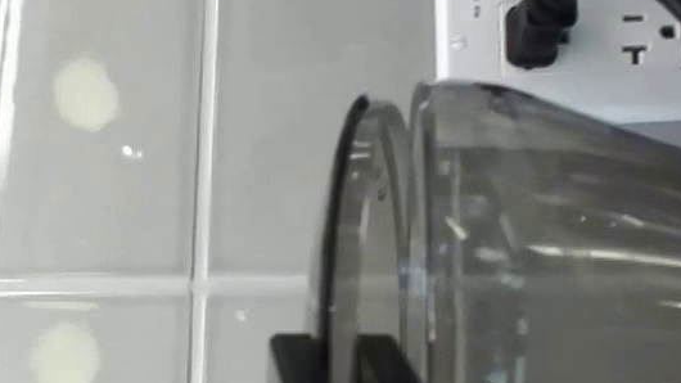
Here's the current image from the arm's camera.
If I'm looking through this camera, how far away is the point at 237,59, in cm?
41.9 cm
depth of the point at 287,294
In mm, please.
382 mm
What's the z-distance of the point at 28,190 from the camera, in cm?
39.8 cm
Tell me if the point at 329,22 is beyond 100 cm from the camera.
no
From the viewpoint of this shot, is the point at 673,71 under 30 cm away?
no
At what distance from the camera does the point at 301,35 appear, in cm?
42.2 cm
